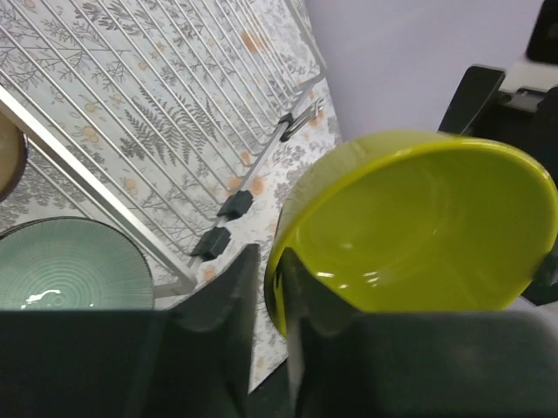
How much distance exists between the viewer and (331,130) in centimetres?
71.3

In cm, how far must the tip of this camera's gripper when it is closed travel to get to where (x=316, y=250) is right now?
3.9

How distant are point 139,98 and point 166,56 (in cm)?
7.8

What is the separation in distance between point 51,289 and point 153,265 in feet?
0.39

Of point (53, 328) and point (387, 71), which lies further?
point (387, 71)

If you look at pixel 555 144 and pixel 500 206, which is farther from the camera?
pixel 555 144

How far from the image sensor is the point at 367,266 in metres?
0.19

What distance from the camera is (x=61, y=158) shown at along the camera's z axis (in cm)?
20.1

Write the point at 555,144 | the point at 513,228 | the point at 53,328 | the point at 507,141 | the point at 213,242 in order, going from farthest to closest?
the point at 213,242, the point at 507,141, the point at 555,144, the point at 513,228, the point at 53,328

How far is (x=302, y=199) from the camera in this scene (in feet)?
0.40

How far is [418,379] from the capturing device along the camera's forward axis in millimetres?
30

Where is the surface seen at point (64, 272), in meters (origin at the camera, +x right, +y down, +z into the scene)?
(-0.141, 0.041, 0.231)

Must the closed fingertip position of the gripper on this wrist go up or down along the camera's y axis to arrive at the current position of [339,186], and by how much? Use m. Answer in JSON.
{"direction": "up", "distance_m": 0.026}

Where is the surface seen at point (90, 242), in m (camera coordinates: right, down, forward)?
(-0.125, 0.021, 0.233)

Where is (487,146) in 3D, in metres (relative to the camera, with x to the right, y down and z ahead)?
(0.071, -0.022, 0.112)

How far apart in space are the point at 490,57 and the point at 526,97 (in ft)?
1.67

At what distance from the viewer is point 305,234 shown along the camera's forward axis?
0.562 ft

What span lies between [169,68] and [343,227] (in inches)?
12.99

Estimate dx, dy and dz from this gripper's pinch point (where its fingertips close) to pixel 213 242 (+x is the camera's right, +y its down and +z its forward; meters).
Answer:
(-0.049, 0.008, 0.142)

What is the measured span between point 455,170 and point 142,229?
190 mm

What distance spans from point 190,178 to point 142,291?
180mm

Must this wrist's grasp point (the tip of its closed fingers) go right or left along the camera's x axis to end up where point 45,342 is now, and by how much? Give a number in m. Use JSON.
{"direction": "left", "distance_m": 0.020}

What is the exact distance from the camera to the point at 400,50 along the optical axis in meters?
0.69

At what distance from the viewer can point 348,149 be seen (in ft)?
0.43

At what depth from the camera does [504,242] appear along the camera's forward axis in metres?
0.15

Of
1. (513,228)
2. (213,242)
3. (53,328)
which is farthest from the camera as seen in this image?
(213,242)

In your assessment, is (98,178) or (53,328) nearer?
(53,328)
